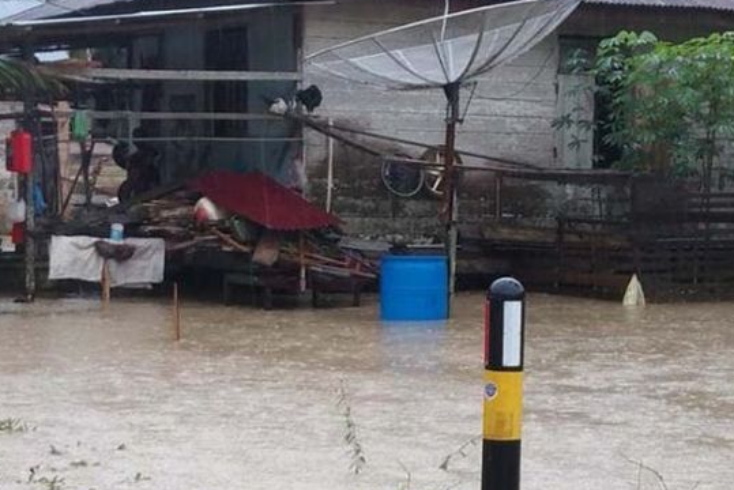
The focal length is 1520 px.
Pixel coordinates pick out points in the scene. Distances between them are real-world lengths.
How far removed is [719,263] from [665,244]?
91cm

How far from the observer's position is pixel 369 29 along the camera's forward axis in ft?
59.7

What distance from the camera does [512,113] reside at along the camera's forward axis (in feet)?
63.3

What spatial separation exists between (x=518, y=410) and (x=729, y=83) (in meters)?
13.9

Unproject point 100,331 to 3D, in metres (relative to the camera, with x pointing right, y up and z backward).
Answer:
(-2.46, -0.80, -14.06)

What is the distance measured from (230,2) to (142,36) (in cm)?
404

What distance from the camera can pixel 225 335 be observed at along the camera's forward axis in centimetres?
1400

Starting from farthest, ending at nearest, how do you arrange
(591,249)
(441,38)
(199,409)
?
(591,249) → (441,38) → (199,409)

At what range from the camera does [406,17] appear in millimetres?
18399

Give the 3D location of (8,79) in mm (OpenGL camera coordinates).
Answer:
(-3643, 1683, -15515)

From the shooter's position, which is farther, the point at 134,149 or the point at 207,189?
the point at 134,149

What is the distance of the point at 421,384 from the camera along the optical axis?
433 inches

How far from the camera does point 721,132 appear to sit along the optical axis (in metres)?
18.7

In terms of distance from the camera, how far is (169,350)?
1277cm

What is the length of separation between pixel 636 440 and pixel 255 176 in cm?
841

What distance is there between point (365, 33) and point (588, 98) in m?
3.39

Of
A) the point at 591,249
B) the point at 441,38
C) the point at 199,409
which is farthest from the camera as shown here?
the point at 591,249

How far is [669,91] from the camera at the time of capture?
17.9 m

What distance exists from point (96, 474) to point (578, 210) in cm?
1230

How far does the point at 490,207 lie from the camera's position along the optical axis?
757 inches

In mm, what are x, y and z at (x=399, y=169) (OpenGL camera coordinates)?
(401, 927, -18663)

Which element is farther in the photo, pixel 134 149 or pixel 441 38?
pixel 134 149

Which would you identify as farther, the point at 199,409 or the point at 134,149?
the point at 134,149
